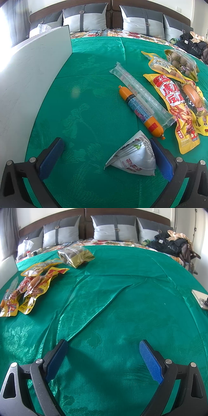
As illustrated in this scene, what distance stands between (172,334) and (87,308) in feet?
0.474

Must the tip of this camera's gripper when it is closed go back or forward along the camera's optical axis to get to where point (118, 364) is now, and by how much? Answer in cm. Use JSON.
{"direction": "back", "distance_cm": 2.6}

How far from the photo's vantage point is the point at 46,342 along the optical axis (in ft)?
0.388

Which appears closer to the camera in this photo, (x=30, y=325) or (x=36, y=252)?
(x=30, y=325)

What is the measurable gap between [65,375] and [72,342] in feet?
0.146

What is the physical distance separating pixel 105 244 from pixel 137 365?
103.5 cm

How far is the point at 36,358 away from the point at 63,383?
0.051m

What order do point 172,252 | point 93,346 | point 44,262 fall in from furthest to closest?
1. point 172,252
2. point 44,262
3. point 93,346

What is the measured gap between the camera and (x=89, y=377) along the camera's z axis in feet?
0.303

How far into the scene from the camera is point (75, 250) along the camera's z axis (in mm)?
243

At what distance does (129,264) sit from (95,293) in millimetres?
179

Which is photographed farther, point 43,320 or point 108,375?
point 43,320

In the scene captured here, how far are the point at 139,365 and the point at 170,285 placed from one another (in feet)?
0.723

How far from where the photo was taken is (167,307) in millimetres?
161

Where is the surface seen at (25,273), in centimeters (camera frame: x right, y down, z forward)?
(-24.7, -12.5, 22.1)

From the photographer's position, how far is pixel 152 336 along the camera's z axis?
0.410 feet

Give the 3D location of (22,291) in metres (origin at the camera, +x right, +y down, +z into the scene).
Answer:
(-0.207, -0.054, 0.182)

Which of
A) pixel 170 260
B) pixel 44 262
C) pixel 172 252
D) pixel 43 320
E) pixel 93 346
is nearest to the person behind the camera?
pixel 93 346

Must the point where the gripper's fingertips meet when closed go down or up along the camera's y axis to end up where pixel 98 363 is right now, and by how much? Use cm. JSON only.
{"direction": "down", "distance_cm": 2.0}

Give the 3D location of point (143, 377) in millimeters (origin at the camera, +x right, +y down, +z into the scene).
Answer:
(46, 76, 90)

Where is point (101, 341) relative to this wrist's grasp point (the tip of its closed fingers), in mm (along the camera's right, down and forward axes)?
(-3, -1, -6)

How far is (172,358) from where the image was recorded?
0.330ft

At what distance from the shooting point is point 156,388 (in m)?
0.078

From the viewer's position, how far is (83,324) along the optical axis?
5.44 inches

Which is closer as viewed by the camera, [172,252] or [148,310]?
[148,310]

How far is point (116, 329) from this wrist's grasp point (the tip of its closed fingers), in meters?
0.024

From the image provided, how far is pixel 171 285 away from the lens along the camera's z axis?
0.701 feet
